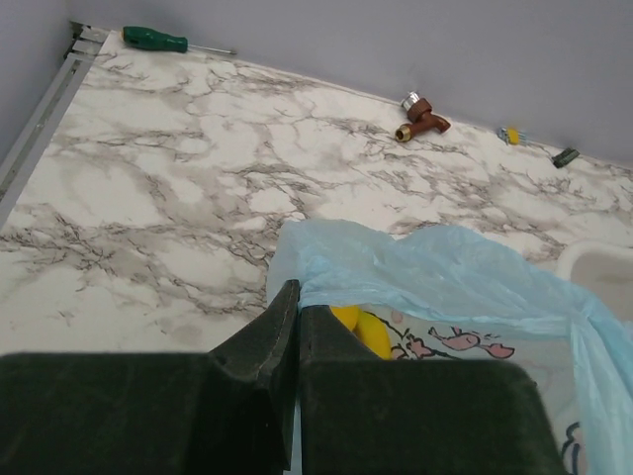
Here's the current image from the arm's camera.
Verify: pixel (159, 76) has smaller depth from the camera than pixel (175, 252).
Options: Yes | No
No
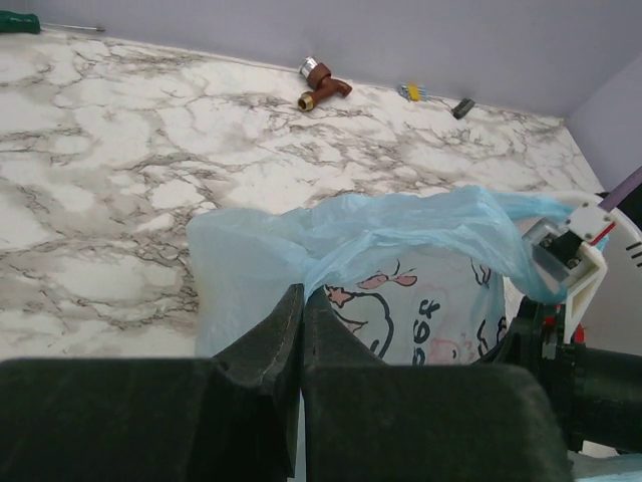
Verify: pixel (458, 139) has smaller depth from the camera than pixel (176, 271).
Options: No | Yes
No
